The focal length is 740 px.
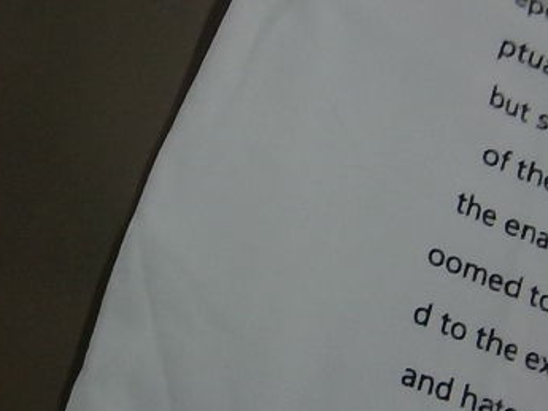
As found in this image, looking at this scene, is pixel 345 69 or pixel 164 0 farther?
pixel 345 69

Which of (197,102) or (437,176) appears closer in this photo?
(197,102)

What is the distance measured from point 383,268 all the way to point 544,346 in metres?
0.070

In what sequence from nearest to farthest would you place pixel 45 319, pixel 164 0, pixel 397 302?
pixel 45 319 → pixel 164 0 → pixel 397 302

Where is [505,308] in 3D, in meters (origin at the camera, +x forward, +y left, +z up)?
(0.289, -0.085, -0.038)

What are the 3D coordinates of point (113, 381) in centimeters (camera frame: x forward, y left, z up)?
(23.6, 5.2, -5.7)

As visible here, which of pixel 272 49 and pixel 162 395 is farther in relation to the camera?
pixel 272 49

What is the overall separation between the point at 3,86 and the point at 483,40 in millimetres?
182

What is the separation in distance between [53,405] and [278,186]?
0.105m

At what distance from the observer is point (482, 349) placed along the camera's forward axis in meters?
0.283

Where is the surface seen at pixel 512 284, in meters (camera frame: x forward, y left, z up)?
(0.291, -0.088, -0.029)

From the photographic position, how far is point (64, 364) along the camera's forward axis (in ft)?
0.763

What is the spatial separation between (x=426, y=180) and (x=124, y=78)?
0.118 metres

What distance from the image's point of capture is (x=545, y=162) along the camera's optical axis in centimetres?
30.1

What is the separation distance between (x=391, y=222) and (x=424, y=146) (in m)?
0.032

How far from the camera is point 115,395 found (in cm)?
23.6

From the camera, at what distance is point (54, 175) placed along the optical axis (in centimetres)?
23.5

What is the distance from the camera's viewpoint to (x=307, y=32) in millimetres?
270

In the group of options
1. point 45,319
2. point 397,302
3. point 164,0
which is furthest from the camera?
point 397,302

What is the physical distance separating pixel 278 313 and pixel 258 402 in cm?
3.0

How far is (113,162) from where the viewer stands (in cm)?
24.2

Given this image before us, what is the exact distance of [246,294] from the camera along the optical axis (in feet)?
0.837

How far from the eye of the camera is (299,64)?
268 millimetres
